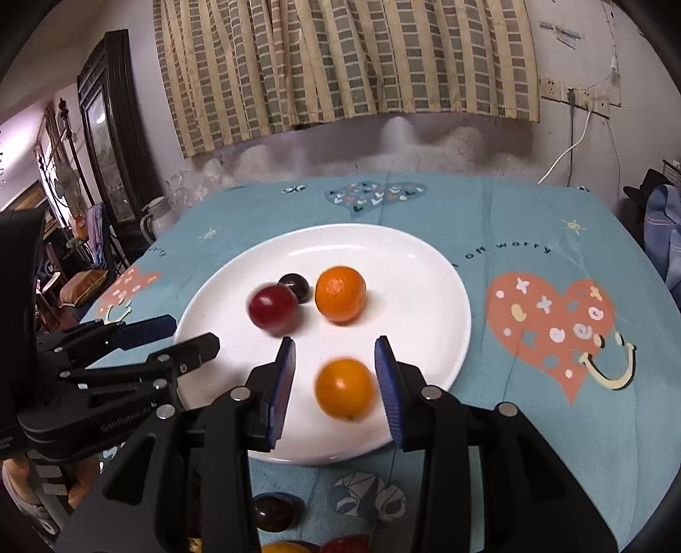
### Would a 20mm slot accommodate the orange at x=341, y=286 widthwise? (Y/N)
N

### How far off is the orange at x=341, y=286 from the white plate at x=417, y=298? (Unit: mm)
Roughly 70mm.

